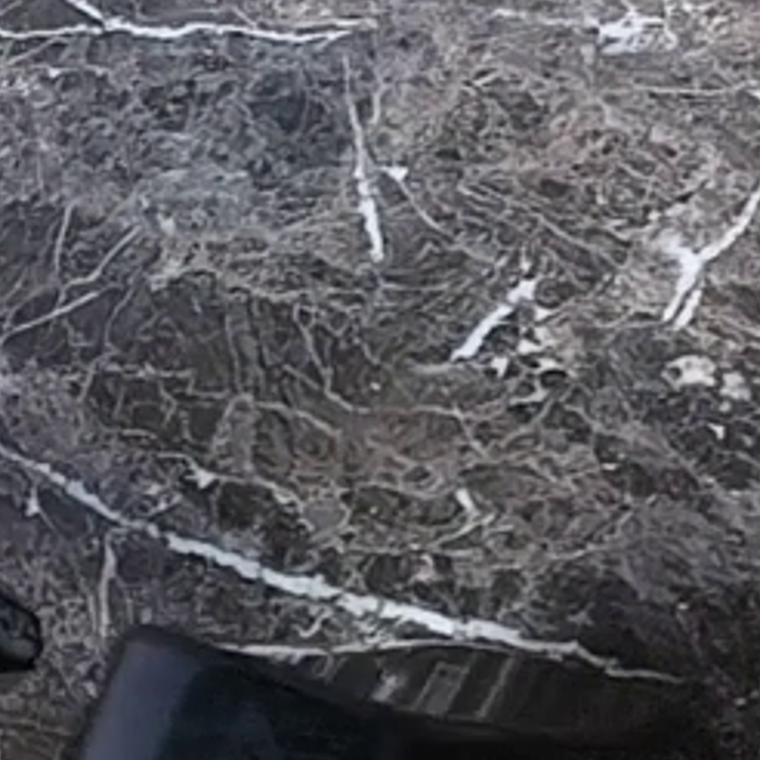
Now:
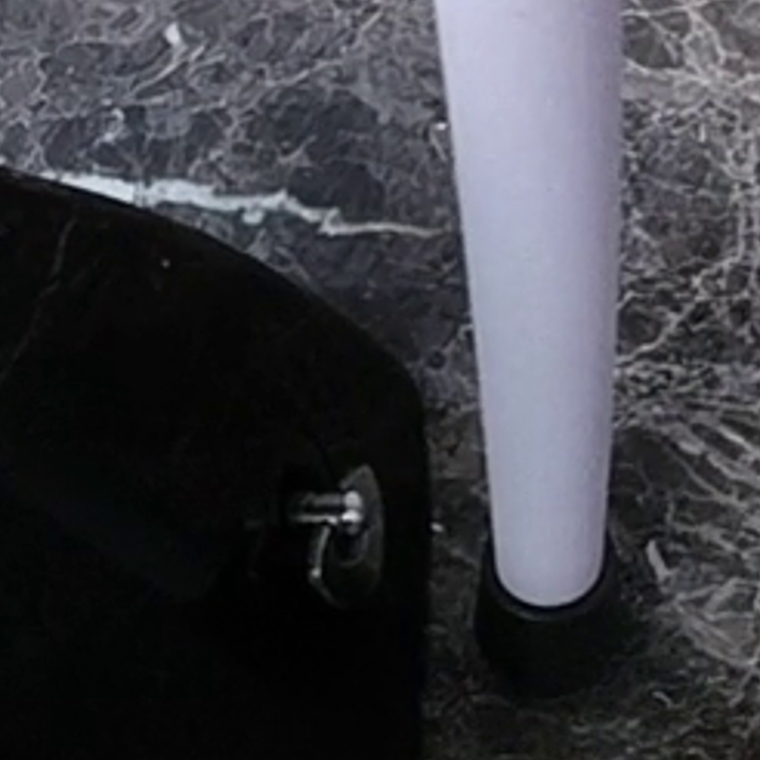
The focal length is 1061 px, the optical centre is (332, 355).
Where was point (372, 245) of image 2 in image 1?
[643, 686]
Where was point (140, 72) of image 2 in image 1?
[441, 526]
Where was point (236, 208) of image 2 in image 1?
[540, 649]
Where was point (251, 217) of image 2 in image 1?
[553, 657]
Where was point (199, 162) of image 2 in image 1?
[504, 610]
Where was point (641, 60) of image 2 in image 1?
out of view
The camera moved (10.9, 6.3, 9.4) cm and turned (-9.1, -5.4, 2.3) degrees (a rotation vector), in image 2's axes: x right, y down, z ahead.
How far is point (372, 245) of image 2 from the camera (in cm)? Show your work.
In image 1: (643, 686)
Lens distortion: too large to triangulate
Depth by eye ≈ 18.7 cm
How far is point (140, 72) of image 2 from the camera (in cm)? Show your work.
In image 1: (441, 526)
Lens distortion: too large to triangulate
Depth by eye ≈ 23.2 cm
